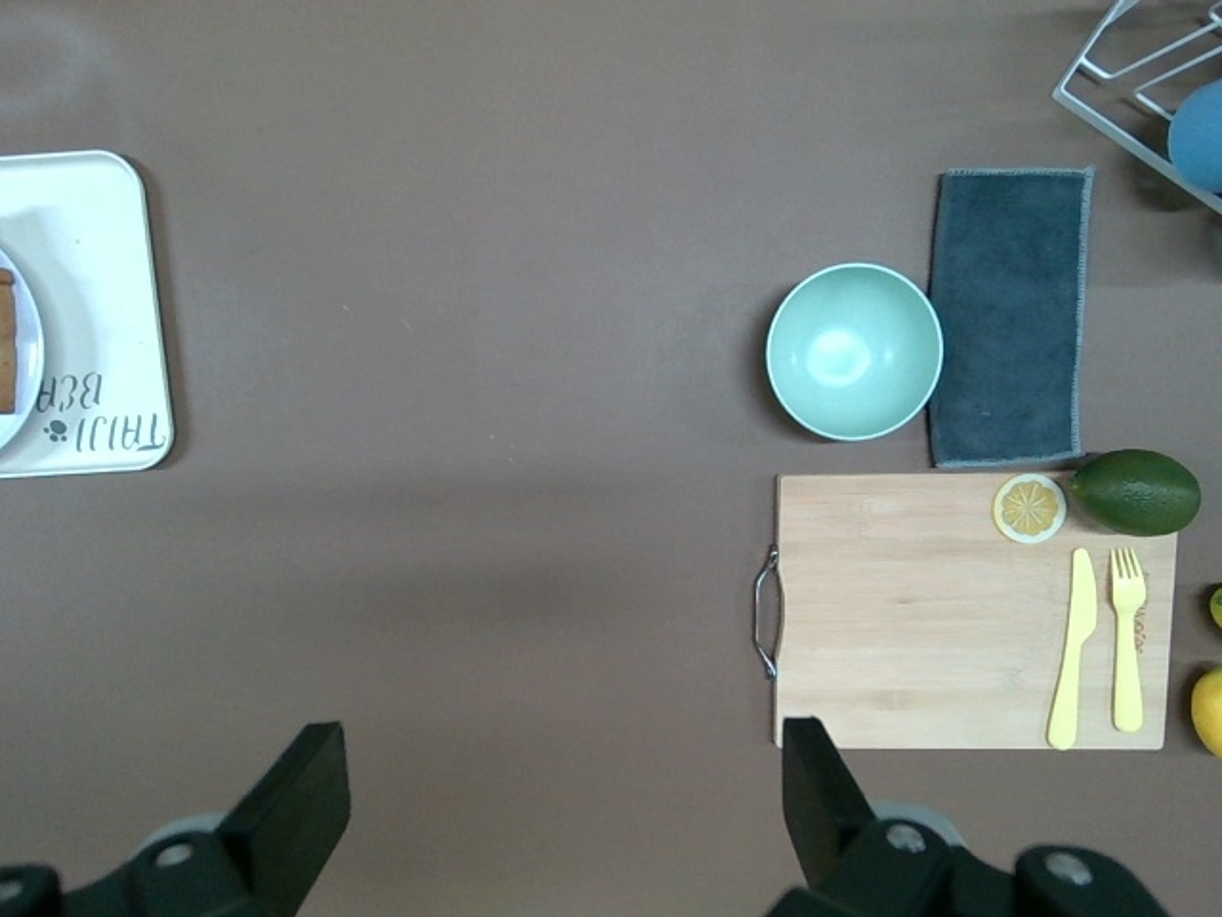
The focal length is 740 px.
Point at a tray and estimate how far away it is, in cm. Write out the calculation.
Pixel: (73, 214)
Edge pixels: (86, 151), (86, 472)
Size in pixels = 472 - 151 = 321 px
Actual size ≈ 26.9 cm
Depth = focal length · actual size / size in pixels = 740 · 26.9 / 321 = 62.0 cm
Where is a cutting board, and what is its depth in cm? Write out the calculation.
Pixel: (923, 621)
Edge pixels: (781, 608), (1171, 614)
Size in pixels = √((1171 - 781)² + (614 - 608)²) = 390 px
Actual size ≈ 32.6 cm
Depth = focal length · actual size / size in pixels = 740 · 32.6 / 390 = 61.9 cm
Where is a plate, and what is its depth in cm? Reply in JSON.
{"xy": [27, 314], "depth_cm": 62.0}
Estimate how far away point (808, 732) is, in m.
0.138
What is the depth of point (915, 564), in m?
0.614
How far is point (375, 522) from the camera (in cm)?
63.5
